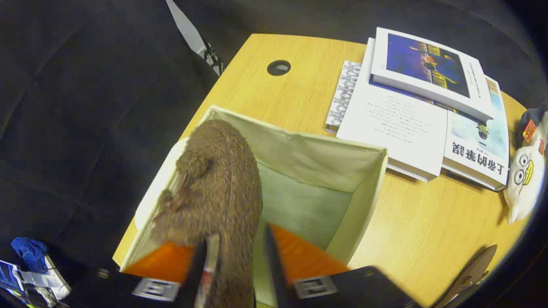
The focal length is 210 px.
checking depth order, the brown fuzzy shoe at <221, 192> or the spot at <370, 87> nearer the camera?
the brown fuzzy shoe at <221, 192>
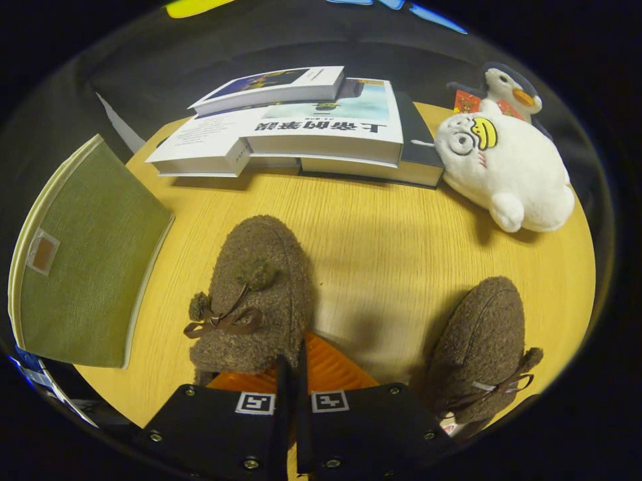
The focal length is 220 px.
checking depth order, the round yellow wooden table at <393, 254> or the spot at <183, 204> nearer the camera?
the round yellow wooden table at <393, 254>
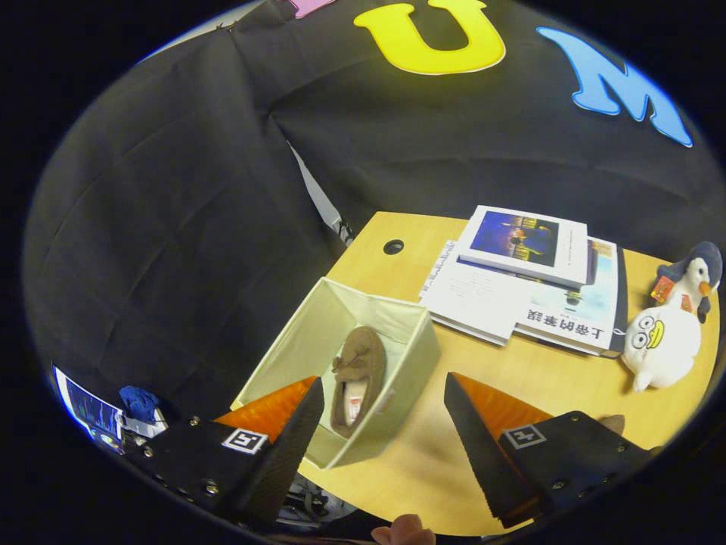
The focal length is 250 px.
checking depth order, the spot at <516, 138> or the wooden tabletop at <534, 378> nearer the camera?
the wooden tabletop at <534, 378>
